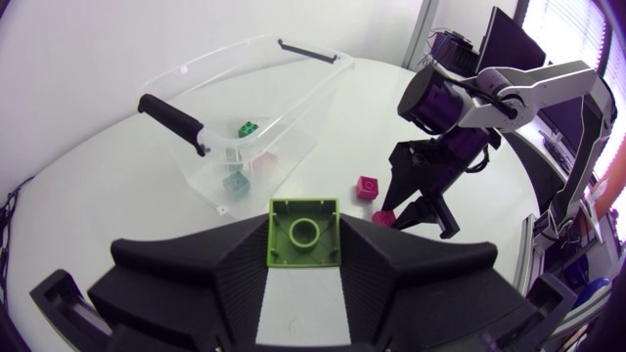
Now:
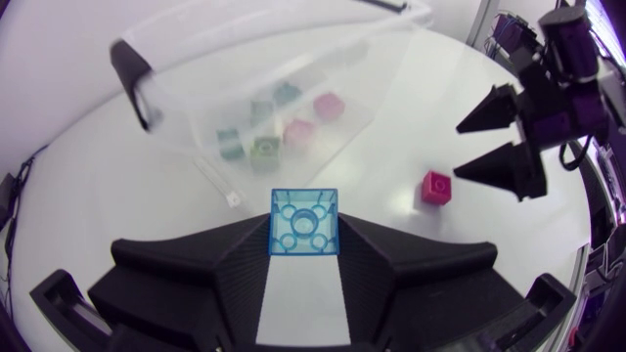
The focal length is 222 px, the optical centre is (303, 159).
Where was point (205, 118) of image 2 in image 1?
[242, 149]
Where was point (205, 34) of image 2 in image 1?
[195, 87]
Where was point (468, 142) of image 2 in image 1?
hidden
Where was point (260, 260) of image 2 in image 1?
on the gripper
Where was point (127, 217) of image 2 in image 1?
[134, 231]
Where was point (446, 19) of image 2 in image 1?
[384, 45]
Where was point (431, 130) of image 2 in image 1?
[363, 147]
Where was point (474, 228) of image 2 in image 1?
hidden
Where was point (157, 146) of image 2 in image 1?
[151, 173]
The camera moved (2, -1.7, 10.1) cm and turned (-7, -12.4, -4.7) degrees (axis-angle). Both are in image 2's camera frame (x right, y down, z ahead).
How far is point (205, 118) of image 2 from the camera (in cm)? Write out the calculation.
Same point in image 1: (242, 149)
Lens distortion: too large to triangulate
Depth by eye ≈ 5.9 cm
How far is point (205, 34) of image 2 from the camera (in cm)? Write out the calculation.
Same point in image 1: (195, 87)
Lens distortion: too large to triangulate
Depth by eye ≈ 19.0 cm
